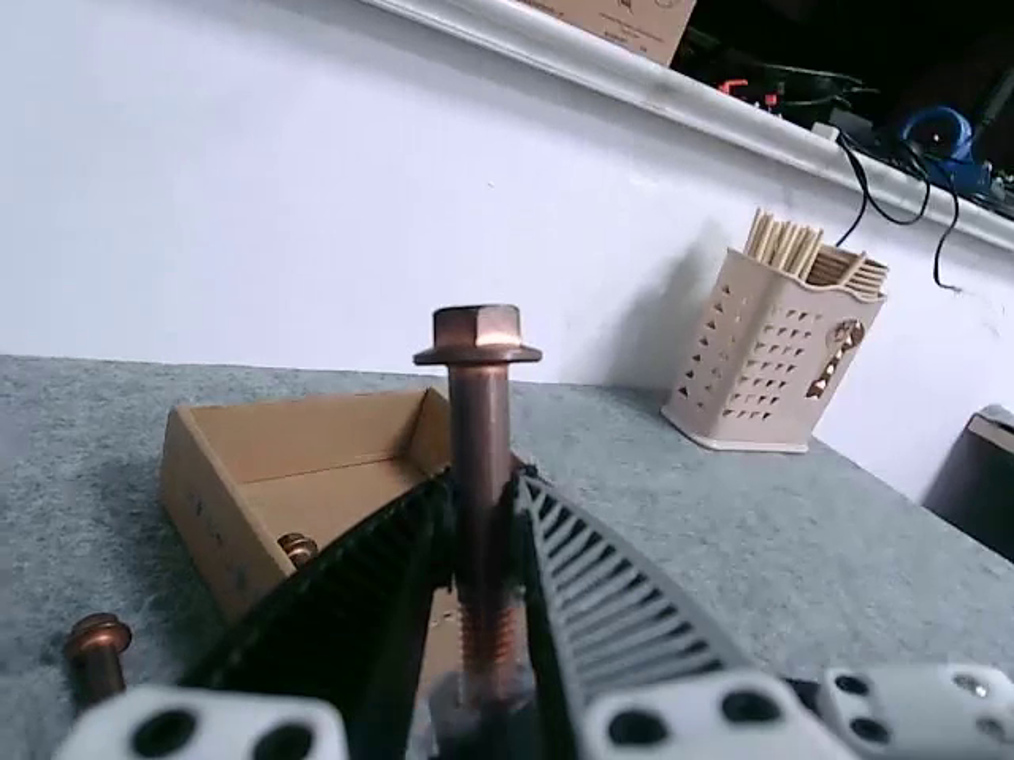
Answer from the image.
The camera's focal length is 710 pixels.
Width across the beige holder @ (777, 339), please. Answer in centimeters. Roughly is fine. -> Roughly 14 cm.
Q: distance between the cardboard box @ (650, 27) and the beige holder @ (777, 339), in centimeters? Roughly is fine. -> I get 27 cm.
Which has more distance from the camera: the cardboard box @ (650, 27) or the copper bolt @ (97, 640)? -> Looks like the cardboard box.
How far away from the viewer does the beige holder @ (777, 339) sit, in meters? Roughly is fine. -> Roughly 0.61 m from the viewpoint.
